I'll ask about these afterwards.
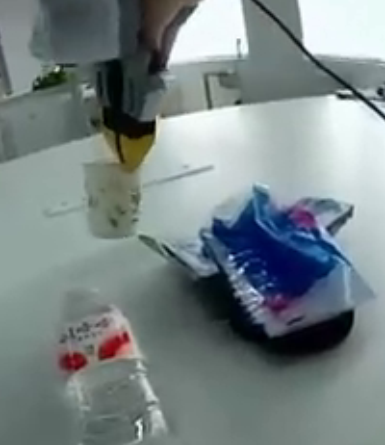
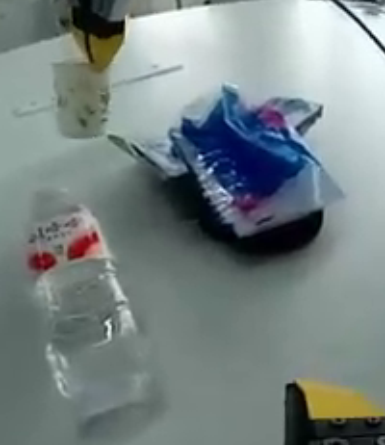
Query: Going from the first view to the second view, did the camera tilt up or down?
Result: Down.
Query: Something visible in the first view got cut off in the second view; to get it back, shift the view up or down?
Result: Up.
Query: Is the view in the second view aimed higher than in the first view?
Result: No.
